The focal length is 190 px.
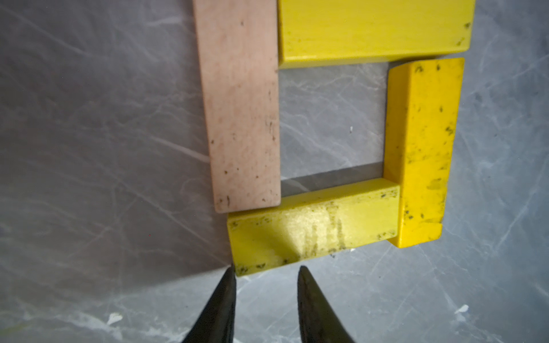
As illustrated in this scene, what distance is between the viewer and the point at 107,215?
0.284ft

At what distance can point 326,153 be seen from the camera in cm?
10.2

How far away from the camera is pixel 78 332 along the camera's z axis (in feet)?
0.315

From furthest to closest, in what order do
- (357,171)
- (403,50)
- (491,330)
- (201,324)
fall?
(491,330), (357,171), (403,50), (201,324)

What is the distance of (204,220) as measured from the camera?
9.6 cm

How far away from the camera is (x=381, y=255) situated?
0.410ft

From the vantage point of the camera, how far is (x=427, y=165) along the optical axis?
3.99 inches

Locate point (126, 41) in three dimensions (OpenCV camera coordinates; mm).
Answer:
(-55, -46, 74)

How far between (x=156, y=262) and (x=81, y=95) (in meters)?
0.076

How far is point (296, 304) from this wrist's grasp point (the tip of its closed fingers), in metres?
0.042

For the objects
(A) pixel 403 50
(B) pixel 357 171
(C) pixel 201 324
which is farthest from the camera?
(B) pixel 357 171

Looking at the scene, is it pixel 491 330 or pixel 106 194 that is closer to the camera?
pixel 106 194

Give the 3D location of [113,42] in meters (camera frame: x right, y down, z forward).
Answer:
(-0.059, -0.046, 0.074)

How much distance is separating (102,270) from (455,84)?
0.190m

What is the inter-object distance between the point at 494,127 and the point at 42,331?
270 millimetres

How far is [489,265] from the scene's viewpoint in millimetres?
150

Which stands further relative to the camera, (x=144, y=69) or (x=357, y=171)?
(x=357, y=171)

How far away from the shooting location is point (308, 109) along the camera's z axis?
9.4 centimetres

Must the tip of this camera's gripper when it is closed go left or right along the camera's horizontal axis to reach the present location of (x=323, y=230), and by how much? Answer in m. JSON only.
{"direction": "right", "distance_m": 0.028}

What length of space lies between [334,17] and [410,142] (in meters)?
0.067

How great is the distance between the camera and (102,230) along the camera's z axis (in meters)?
0.088

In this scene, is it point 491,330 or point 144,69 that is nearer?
point 144,69

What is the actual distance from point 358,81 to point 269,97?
51 millimetres

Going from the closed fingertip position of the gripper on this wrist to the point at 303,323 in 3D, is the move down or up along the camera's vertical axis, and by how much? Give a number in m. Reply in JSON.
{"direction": "down", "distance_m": 0.018}

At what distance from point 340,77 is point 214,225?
0.093 metres

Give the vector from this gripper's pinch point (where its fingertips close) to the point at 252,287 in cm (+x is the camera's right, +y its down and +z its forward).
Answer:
(-0.9, 1.3, 1.5)

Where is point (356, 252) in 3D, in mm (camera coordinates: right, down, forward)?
(56, 49, 121)
